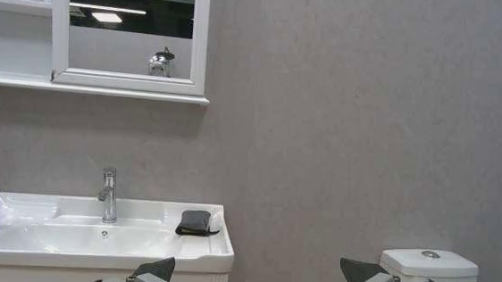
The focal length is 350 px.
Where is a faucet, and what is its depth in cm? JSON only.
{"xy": [107, 194], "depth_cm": 120.8}
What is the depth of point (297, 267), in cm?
145.9
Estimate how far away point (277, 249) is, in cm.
143.3
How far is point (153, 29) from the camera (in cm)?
115.5
